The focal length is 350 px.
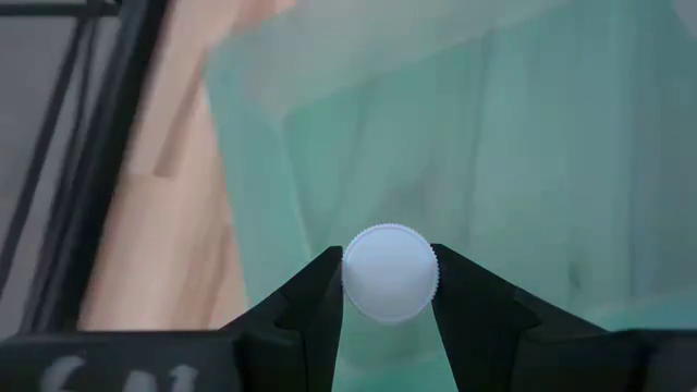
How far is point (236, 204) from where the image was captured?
0.230m

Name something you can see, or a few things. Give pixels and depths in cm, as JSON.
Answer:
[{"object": "white-capped bottle", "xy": [389, 271], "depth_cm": 9.8}]

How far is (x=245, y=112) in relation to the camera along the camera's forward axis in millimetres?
243

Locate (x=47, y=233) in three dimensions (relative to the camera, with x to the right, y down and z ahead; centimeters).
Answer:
(-21.6, 2.4, 24.8)

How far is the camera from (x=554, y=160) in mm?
189

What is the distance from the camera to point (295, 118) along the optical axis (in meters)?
0.233

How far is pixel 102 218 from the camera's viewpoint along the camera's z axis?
0.252m

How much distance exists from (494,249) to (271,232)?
130 mm

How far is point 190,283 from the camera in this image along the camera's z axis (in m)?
0.227

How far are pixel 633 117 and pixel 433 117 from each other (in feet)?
0.338

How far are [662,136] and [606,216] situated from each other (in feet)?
0.166

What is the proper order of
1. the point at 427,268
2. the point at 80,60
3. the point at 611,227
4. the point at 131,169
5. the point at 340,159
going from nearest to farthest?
the point at 427,268, the point at 611,227, the point at 340,159, the point at 131,169, the point at 80,60

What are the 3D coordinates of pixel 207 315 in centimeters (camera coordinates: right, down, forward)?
(-9.0, 7.2, 21.9)

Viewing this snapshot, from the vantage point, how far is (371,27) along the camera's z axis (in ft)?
0.764

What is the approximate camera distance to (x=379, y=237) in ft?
0.331

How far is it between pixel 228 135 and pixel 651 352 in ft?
0.805

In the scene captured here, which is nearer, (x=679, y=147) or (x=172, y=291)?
(x=679, y=147)

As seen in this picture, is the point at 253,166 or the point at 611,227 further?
the point at 253,166
